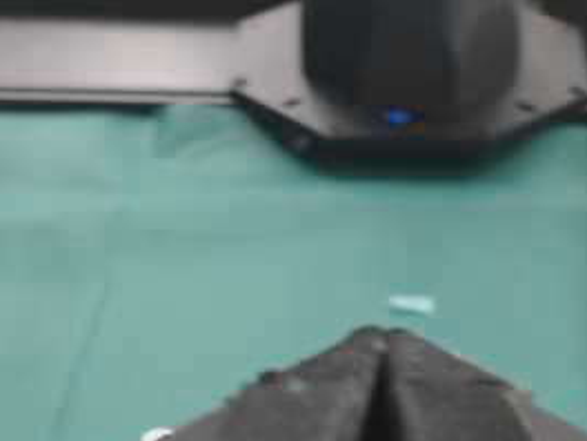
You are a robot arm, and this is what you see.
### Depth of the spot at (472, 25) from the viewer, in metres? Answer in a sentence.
In camera coordinates, the spot at (472, 25) has a depth of 0.733 metres.

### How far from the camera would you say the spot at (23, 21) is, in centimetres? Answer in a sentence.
The spot at (23, 21) appears at a camera distance of 89.3 centimetres.

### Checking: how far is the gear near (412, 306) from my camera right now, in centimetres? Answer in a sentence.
The distance between the lens and the gear near (412, 306) is 63.6 centimetres.

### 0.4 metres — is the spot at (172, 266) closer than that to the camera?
Nope.

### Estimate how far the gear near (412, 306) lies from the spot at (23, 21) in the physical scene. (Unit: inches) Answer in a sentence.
The estimated distance from the gear near (412, 306) to the spot at (23, 21) is 14.8 inches.

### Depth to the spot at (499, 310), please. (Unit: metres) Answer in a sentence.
Seen from the camera, the spot at (499, 310) lies at a depth of 0.632 metres.

